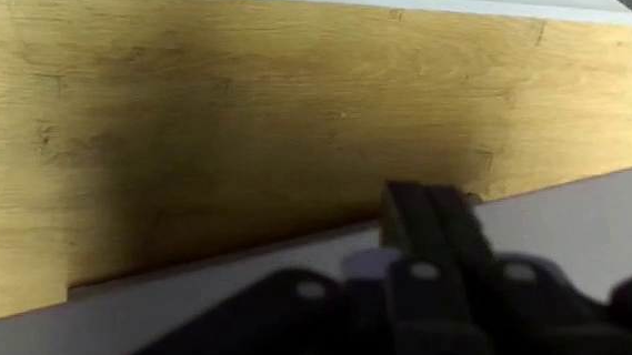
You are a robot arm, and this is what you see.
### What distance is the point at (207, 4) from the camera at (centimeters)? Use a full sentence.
The point at (207, 4) lies at roughly 59 cm from the camera.

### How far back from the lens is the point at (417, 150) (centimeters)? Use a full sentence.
In this image, the depth of the point at (417, 150) is roughly 71 cm.

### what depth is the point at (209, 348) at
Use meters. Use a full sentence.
From the viewpoint of this photo, the point at (209, 348) is 0.11 m away.

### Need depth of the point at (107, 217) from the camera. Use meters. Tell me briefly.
The point at (107, 217) sits 0.67 m from the camera.

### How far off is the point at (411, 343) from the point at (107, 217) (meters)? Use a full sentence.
A straight line from the point at (107, 217) to the point at (411, 343) would be 0.59 m long.

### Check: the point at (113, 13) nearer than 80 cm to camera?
Yes

